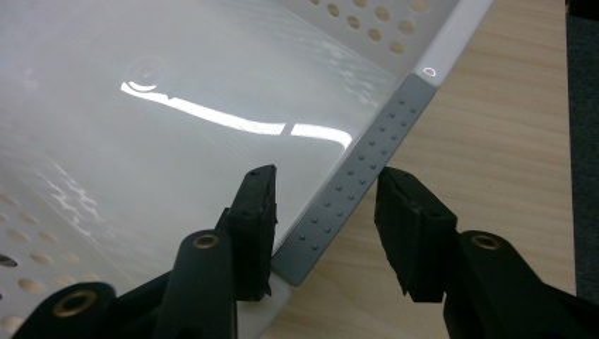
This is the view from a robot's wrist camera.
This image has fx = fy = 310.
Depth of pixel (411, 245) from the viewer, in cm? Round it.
I'd say 8cm.
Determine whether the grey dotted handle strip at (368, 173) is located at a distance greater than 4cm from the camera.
Yep
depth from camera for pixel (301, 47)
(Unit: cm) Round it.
I'd say 21cm.
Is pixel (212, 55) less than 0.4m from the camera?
Yep
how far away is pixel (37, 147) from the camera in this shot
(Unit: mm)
It's about 190mm away.
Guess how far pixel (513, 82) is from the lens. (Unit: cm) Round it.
Somewhere near 20cm.
